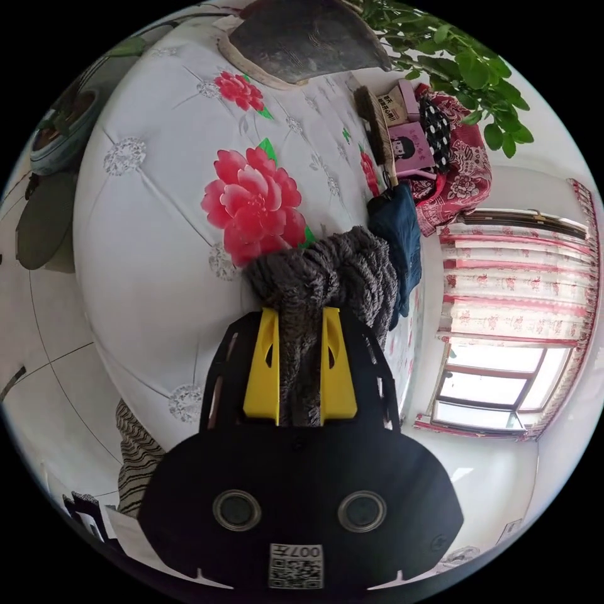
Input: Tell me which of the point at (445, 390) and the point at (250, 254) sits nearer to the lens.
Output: The point at (250, 254).
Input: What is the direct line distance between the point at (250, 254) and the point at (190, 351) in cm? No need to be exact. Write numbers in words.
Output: Eight centimetres.
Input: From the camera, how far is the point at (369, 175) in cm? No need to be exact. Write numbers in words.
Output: Thirty-four centimetres.
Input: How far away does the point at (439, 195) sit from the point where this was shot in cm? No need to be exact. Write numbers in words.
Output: Fifty centimetres.
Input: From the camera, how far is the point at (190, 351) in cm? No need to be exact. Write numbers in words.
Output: Ten centimetres.
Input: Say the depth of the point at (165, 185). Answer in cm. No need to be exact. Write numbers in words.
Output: Seven centimetres.
